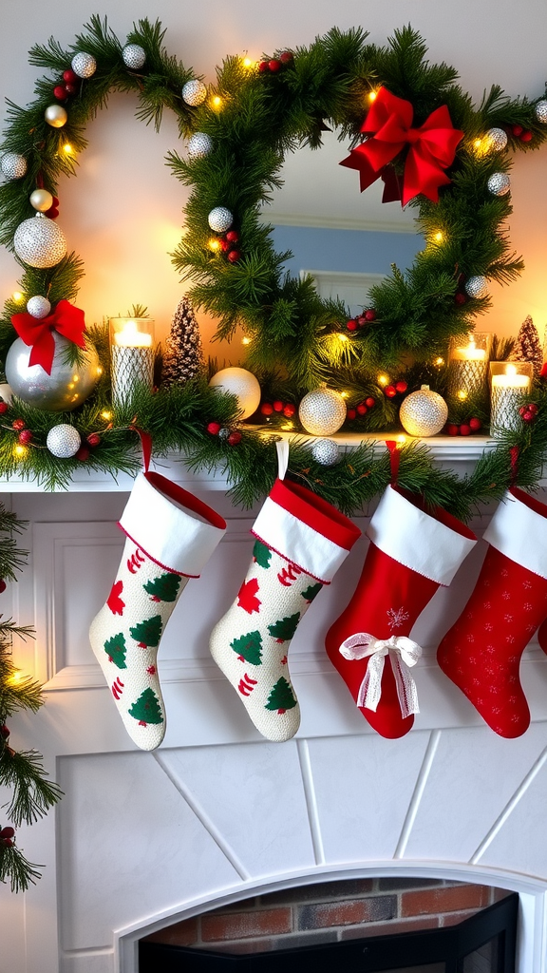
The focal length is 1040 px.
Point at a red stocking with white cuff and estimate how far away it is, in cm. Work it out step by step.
Location: (393, 606)
Opposite edges: (367, 721), (419, 499)
Span in the image = √((419 - 367)² + (721 - 499)²) = 228 px
Real span ≈ 39.4 cm
Depth = focal length × real span / span in the image = 1040 × 39.4 / 228 = 179.7 cm
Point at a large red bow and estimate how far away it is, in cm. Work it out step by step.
Location: (400, 136)
Opposite edges: (361, 130), (447, 165)
Span in the image = √((447 - 361)² + (165 - 130)²) = 93 px
Real span ≈ 16.0 cm
Depth = focal length × real span / span in the image = 1040 × 16.0 / 93 = 178.9 cm
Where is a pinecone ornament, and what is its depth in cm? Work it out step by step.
Location: (183, 348)
Opposite edges: (179, 384), (187, 297)
Span in the image = √((187 - 179)² + (384 - 297)²) = 87 px
Real span ≈ 14.6 cm
Depth = focal length × real span / span in the image = 1040 × 14.6 / 87 = 174.5 cm
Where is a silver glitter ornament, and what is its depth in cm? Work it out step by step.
Location: (55, 382)
Opposite edges: (5, 371), (98, 380)
Span in the image = √((98 - 5)² + (380 - 371)²) = 93 px
Real span ≈ 14.5 cm
Depth = focal length × real span / span in the image = 1040 × 14.5 / 93 = 162.2 cm
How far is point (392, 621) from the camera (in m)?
1.815
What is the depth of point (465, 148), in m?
1.841
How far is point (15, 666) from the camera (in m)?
1.844
